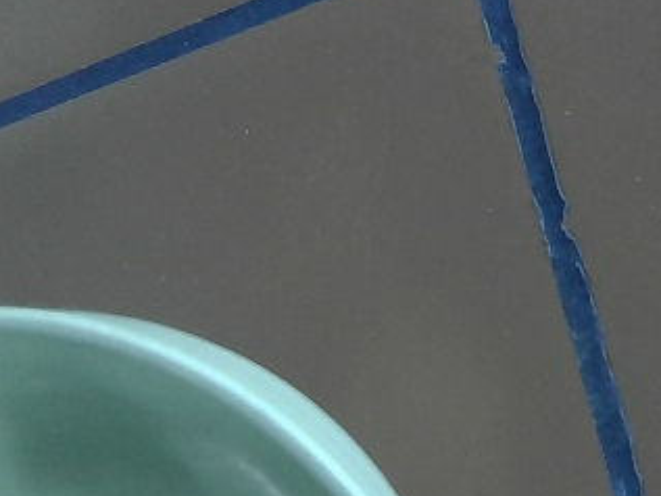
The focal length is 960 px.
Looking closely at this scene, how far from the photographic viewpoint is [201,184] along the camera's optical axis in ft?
1.18

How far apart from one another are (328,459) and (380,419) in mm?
157

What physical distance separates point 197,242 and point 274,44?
3.08 inches

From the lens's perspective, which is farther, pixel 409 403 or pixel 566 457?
pixel 409 403

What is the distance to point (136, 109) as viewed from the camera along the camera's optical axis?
1.212ft

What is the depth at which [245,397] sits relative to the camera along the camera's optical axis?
183 mm

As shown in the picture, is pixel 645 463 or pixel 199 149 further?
pixel 199 149

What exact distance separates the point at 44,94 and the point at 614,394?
0.24 m

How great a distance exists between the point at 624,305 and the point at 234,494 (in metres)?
0.15

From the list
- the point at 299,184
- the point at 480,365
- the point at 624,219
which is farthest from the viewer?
the point at 299,184

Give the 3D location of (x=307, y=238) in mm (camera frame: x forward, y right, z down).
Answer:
(341, -8, -3)

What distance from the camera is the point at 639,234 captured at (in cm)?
29.3

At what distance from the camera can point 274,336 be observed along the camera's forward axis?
1.141ft

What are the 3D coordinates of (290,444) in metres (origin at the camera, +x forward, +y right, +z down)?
(0.180, -0.007, 0.036)

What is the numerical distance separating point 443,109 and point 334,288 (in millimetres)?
73

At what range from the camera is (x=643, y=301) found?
294mm

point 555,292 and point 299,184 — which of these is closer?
point 555,292

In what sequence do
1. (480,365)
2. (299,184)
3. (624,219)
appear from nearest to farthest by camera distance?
1. (624,219)
2. (480,365)
3. (299,184)

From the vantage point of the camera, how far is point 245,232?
13.85 inches

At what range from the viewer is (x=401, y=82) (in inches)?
12.76

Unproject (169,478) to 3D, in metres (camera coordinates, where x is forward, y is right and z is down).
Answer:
(0.199, -0.032, 0.046)

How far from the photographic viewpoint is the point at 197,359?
0.19 m

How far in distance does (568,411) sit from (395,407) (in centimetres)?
5.9
